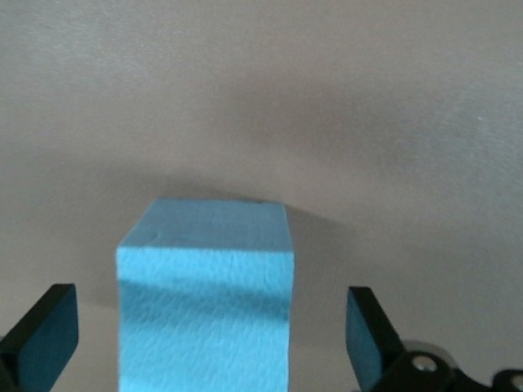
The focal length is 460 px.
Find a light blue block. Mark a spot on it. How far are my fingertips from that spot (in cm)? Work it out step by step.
Where the fingertips would meet: at (211, 312), depth ≈ 16.4 cm
Light blue block: at (205, 325), depth ≈ 15.4 cm
Ahead = object depth - fingertip depth = 15.4 - 16.4 = -1.0 cm
Right of the fingertips ≈ -0.1 cm
Down from the fingertips ≈ 0.0 cm
Total distance = sqrt(ahead^2 + right^2 + down^2) = sqrt((-1.0)^2 + (-0.1)^2 + 0.0^2) = 1.0 cm
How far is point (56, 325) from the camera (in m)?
0.135
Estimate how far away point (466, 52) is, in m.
0.199
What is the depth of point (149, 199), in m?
0.214
